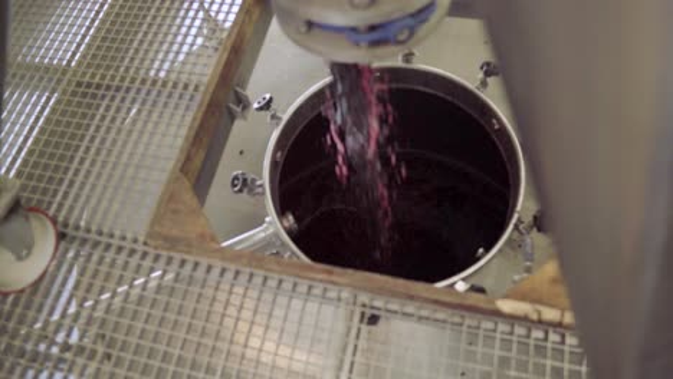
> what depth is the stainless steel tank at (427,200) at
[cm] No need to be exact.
roughly 267 centimeters
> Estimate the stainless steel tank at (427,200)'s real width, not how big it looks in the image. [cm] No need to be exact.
roughly 56 centimeters
